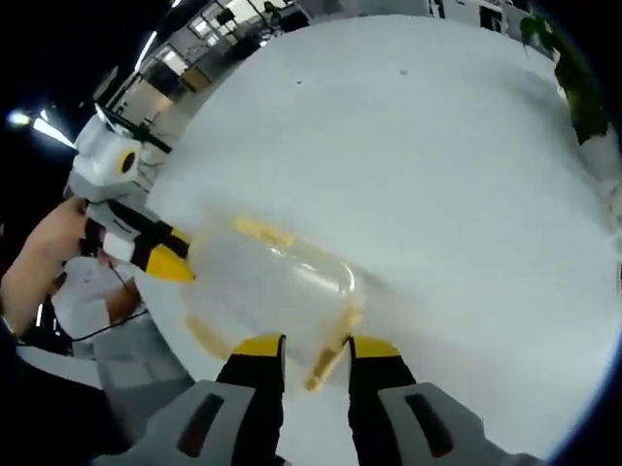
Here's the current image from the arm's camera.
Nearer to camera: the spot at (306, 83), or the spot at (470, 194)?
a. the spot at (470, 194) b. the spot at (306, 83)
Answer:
a
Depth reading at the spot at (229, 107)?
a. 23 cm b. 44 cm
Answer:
b
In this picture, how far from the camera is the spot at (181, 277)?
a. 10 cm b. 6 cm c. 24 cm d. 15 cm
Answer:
d
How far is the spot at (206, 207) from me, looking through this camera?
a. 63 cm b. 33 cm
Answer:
b
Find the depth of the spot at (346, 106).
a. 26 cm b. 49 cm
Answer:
a
